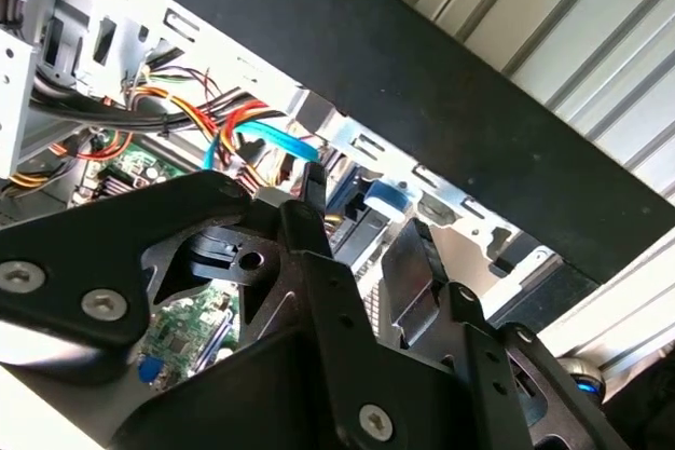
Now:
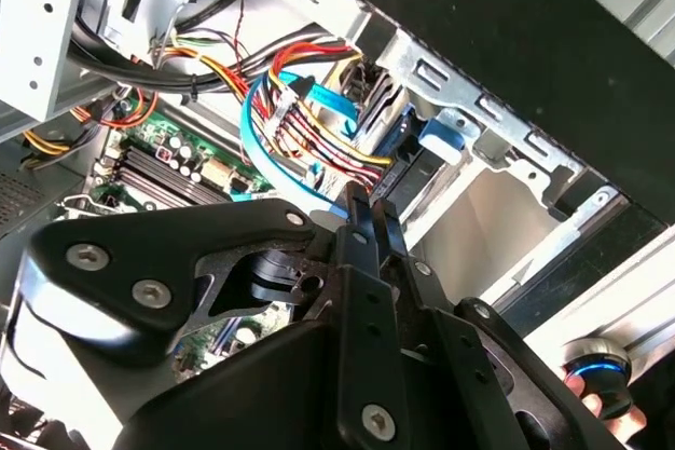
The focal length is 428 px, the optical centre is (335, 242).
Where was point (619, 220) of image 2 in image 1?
[556, 278]
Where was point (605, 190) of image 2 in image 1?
[542, 249]
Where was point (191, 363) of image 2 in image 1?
[174, 380]
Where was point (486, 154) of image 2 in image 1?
[433, 209]
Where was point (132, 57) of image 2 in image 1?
[104, 98]
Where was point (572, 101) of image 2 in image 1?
[501, 173]
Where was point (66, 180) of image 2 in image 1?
[47, 207]
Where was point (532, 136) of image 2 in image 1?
[468, 201]
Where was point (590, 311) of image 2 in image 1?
[564, 332]
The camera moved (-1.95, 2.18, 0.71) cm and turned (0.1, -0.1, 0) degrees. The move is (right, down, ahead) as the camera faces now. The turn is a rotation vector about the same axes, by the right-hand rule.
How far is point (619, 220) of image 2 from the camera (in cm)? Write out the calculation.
Same point in image 1: (556, 278)
Lens distortion: small
Corrected for the turn = (556, 278) rotated by (-0.1, 0.1, 0) degrees = (557, 279)
Parallax in x = 557 - 619 = -62 px
Pixels from centre = 557 - 335 = 222 px
Depth = (focal length * move right - pixels from centre * move ahead) / parallax = (428 * (-1.95) - 222 * 0.71) / (-62) = (-834.6 - 157.62) / (-62) = -992.22 / (-62) = 16.0 cm
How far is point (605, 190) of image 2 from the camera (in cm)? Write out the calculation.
Same point in image 1: (542, 249)
Lens distortion: small
Corrected for the turn = (542, 249) rotated by (-0.1, 0.1, 0) degrees = (543, 250)
Parallax in x = 543 - 605 = -62 px
Pixels from centre = 543 - 335 = 208 px
Depth = (focal length * move right - pixels from centre * move ahead) / parallax = (428 * (-1.95) - 208 * 0.71) / (-62) = (-834.6 - 147.68) / (-62) = -982.28 / (-62) = 15.8 cm
